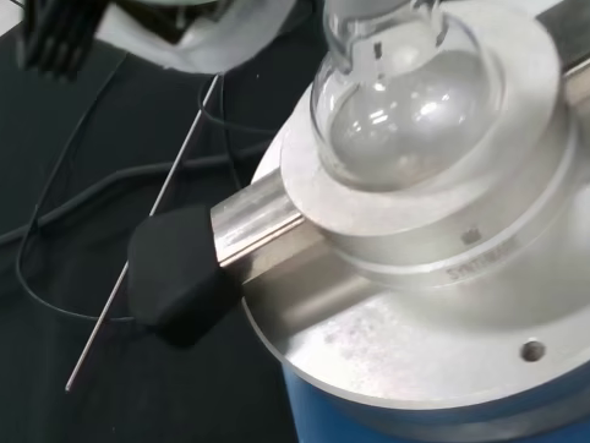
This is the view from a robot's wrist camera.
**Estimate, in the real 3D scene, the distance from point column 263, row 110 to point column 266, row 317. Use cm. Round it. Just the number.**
23

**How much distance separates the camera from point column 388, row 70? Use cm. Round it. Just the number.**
20

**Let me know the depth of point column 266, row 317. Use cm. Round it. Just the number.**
23

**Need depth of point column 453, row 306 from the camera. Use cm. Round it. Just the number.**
20

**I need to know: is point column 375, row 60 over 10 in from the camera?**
no

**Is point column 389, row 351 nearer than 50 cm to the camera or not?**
yes

